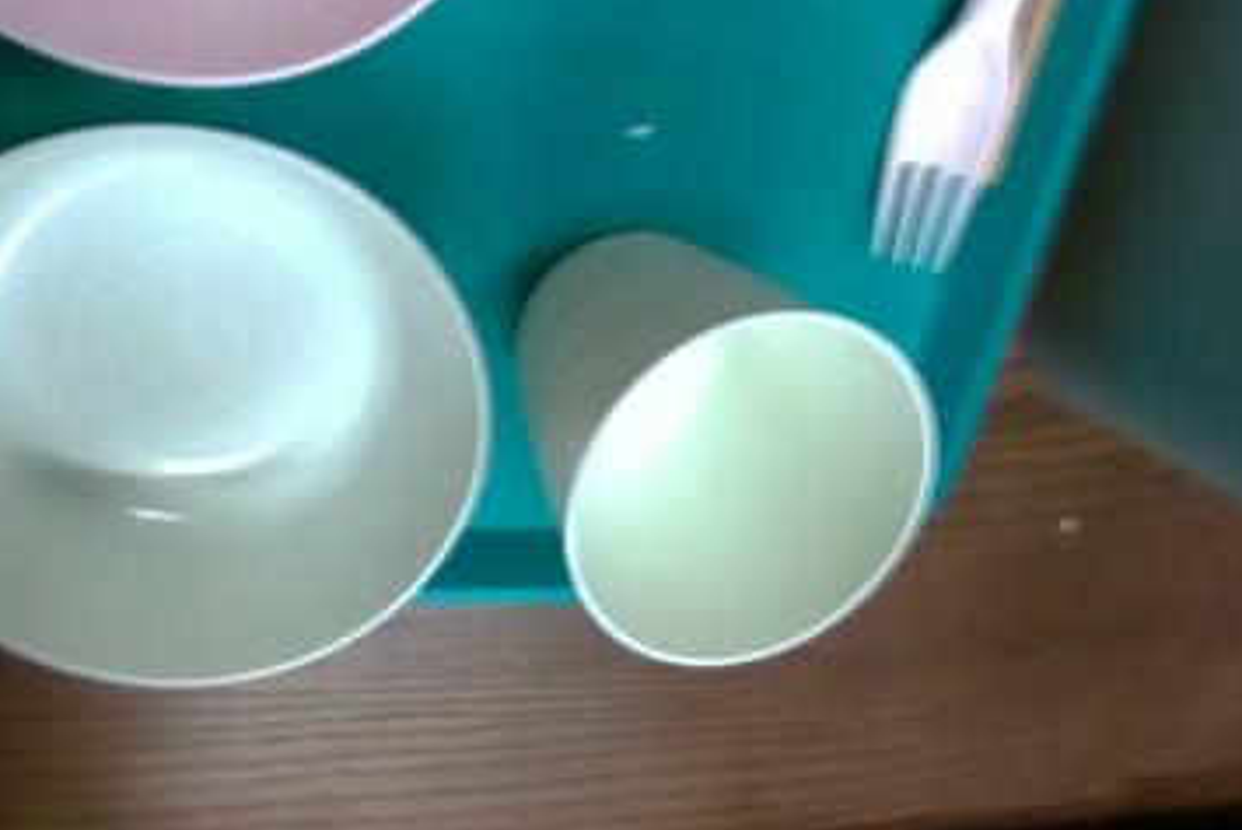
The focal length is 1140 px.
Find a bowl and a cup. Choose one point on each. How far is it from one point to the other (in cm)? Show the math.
Bowl: at (159, 411), depth ≈ 26.1 cm
Cup: at (729, 411), depth ≈ 27.9 cm
Gap in the image plane ≈ 13.3 cm
Depth gap = 27.9 - 26.1 = 1.8 cm
Distance = sqrt(gap in the image plane^2 + depth gap^2) = sqrt(13.3^2 + 1.8^2) = 13.4 cm
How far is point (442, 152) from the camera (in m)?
0.251
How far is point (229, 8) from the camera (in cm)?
20.4
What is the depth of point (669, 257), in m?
0.249
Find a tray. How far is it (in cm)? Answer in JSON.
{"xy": [641, 82], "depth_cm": 25.5}
